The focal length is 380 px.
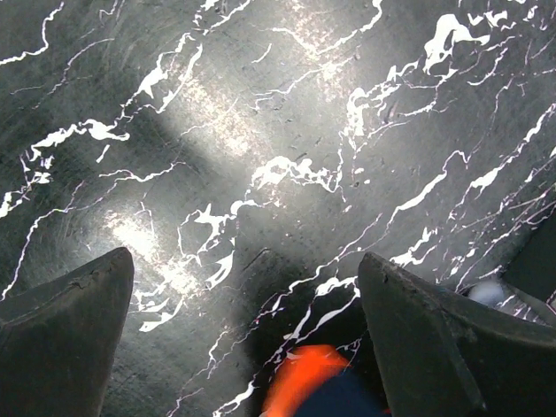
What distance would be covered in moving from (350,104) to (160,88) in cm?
12.2

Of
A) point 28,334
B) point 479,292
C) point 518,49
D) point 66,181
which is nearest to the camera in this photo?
point 28,334

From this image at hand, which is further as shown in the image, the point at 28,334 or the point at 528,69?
the point at 528,69

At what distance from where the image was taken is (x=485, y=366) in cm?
7.1

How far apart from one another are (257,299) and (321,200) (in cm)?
8.5

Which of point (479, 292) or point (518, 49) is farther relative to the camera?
point (479, 292)

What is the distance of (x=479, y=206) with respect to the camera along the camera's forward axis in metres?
0.338

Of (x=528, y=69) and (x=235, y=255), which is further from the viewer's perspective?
(x=528, y=69)

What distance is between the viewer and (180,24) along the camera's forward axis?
200mm

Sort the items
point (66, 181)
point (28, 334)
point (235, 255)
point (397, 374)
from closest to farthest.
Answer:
point (28, 334), point (397, 374), point (66, 181), point (235, 255)

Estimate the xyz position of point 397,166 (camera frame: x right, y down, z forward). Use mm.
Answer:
(87, -31, 289)

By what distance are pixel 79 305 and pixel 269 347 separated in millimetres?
219

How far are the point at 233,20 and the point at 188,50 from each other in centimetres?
3.0

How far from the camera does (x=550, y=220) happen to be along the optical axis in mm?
379

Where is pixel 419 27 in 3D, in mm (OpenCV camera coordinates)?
(93, -120, 259)

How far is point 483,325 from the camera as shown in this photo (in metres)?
0.079

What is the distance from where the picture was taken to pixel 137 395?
263 millimetres

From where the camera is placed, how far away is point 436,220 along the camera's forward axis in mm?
324

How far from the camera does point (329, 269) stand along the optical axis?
0.295 meters

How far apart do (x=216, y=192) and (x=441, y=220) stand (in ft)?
0.639

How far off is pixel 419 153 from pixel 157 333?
0.750 ft

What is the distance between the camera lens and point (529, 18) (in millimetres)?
293

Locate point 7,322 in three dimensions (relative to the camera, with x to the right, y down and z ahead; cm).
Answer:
(-5.5, 2.3, 7.3)
